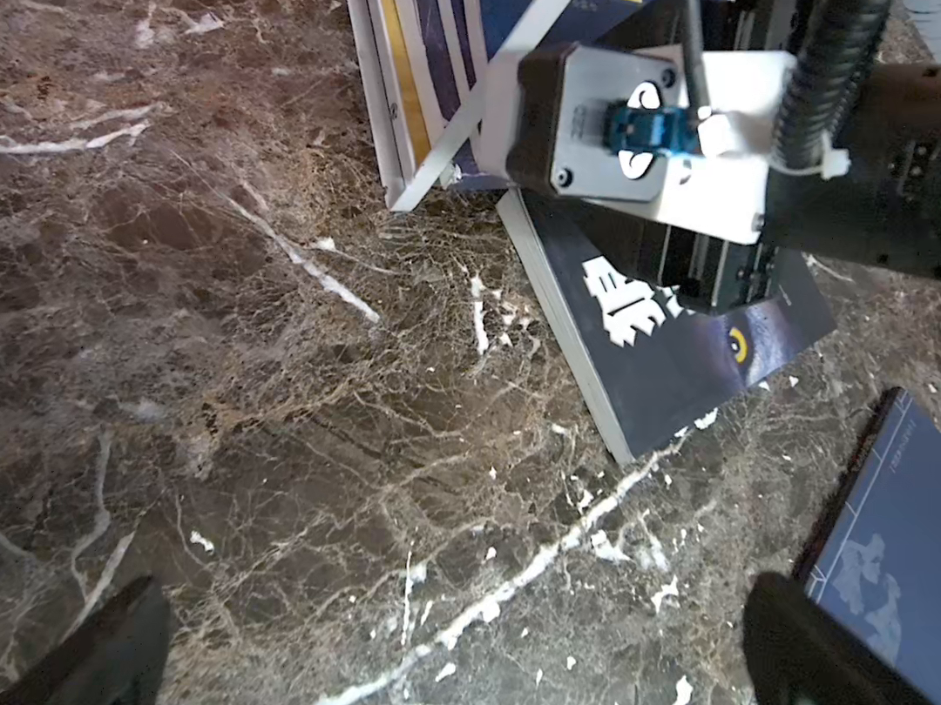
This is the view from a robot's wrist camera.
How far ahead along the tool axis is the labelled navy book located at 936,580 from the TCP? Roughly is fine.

16 cm

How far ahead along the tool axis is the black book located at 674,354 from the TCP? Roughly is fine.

20 cm

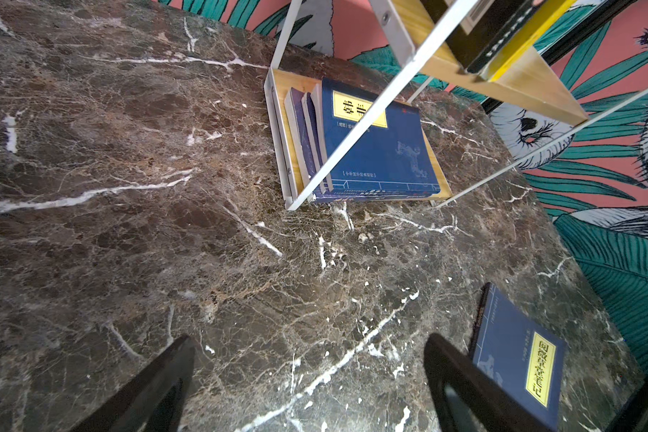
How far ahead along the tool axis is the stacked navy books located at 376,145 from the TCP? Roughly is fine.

26 cm

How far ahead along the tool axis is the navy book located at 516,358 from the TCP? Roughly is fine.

16 cm

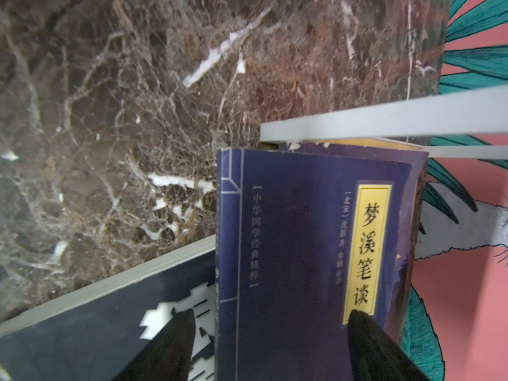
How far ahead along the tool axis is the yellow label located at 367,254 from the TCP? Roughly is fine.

5 cm

